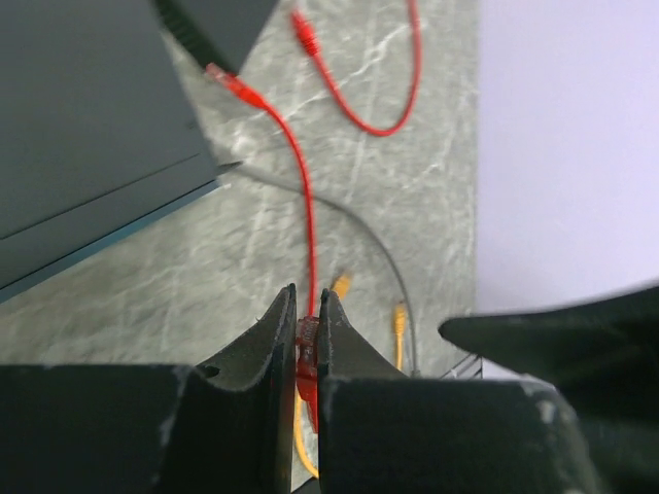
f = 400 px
Estimate how far from the lens point (368, 177) is. (in cm) Leave out the unit. 43.2
Tell me the distance between the camera and point (23, 20). (in cm) Leave out the unit. 14.7
How much distance separates the camera from point (230, 89), in cm? Leave out the unit. 27.5
